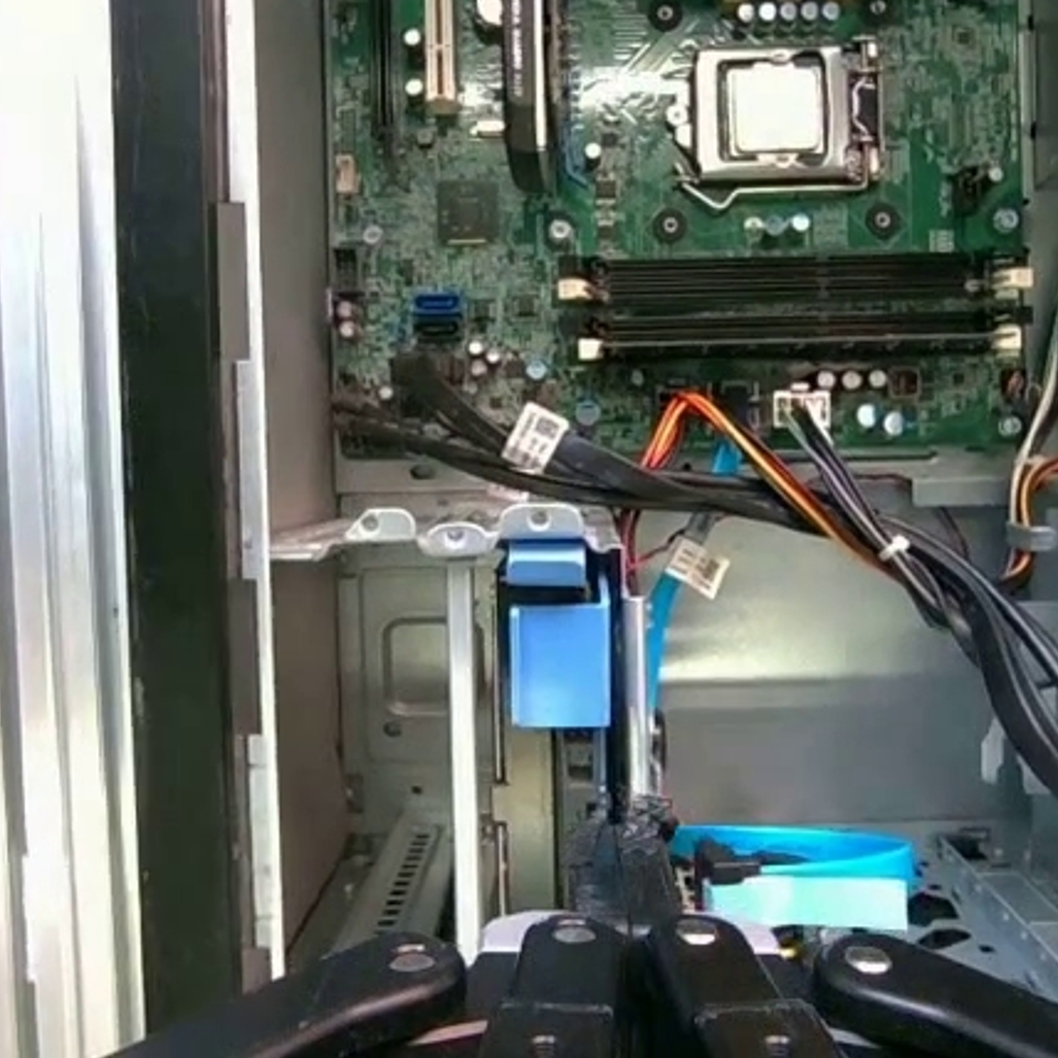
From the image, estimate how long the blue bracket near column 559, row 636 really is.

~4.0 centimetres

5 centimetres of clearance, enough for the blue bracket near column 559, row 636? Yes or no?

Yes

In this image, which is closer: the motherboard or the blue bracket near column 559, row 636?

The blue bracket

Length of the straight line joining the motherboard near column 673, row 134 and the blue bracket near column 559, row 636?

~21.1 centimetres

